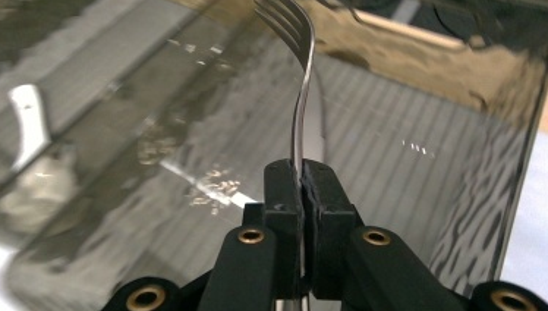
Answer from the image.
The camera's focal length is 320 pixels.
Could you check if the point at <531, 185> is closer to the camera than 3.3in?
no
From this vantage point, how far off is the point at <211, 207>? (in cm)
Maybe 20.3cm.
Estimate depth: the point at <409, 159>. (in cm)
Roughly 21.7cm.
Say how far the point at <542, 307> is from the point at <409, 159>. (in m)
Estimated: 0.171m.
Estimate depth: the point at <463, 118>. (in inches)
The camera is 9.2in from the point at <463, 118>.
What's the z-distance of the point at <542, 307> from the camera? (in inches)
2.1in or so.
